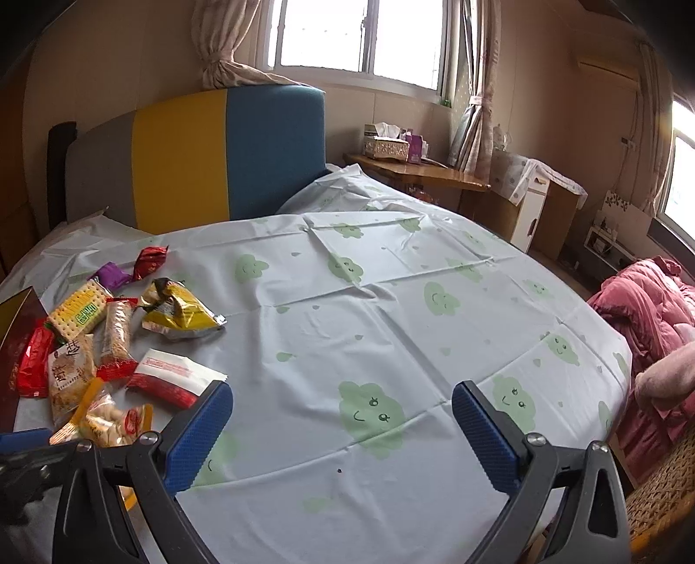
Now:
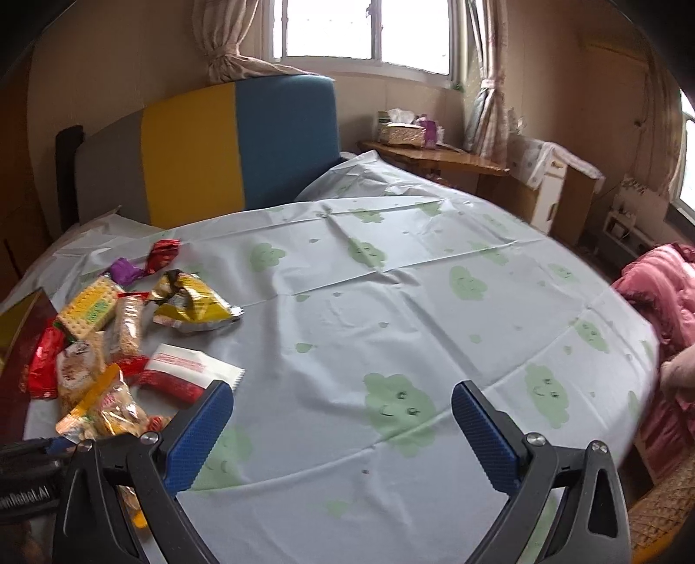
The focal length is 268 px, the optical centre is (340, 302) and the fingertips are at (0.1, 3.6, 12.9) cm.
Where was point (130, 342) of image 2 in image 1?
[121, 346]
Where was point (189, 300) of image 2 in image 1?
[177, 308]
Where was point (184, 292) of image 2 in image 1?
[172, 300]
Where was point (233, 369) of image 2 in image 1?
[218, 375]
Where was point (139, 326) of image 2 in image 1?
[128, 330]
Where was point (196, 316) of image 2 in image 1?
[183, 323]
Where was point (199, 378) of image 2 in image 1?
[186, 382]
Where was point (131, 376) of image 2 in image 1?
[120, 379]
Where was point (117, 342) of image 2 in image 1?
[107, 345]
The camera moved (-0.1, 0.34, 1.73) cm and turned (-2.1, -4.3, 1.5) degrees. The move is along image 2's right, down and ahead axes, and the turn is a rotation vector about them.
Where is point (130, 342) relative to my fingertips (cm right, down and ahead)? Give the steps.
Same point in image 1: (121, 346)
Lens distortion: too large to triangulate
Estimated depth ≈ 18.7 cm
Right of the camera ≈ -19.1 cm
Down from the camera ≈ 3.7 cm
From the fingertips = (right, down, depth) - fingertips = (-19.1, 3.7, 18.7) - (0.1, 3.6, 12.9) = (-19.2, 0.1, 5.8) cm
Is that point where the fingertips would close? no
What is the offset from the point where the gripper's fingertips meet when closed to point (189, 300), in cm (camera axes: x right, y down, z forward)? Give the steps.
Same point in image 1: (177, 308)
Lens distortion: too large to triangulate
Estimated depth ≈ 21.9 cm
Right of the camera ≈ -13.9 cm
Down from the camera ≈ -0.2 cm
From the fingertips = (right, down, depth) - fingertips = (-13.9, -0.2, 21.9) - (0.1, 3.6, 12.9) = (-14.0, -3.8, 9.0) cm
Is that point where the fingertips would close? no
